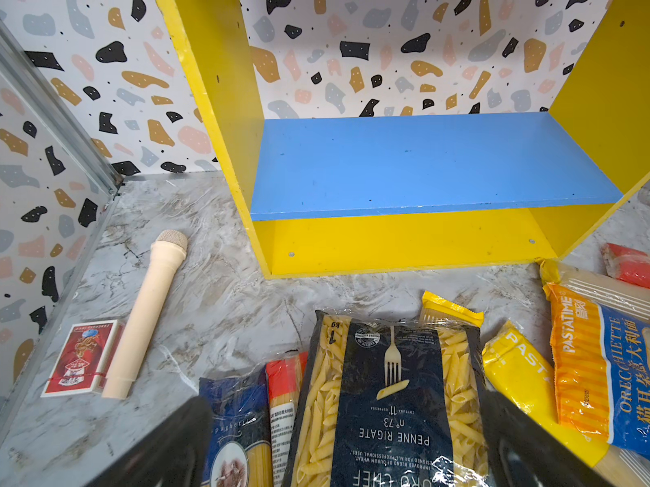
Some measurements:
Input: Is the penne bag at column 388, row 420 found to the left or right of the small red card box at column 80, row 371 in this wrist-cam image?
Output: right
Input: Would the gripper's fingertips stop short of the penne bag at column 388, row 420 on a forward move of 0.05 m? True or false?
Output: true
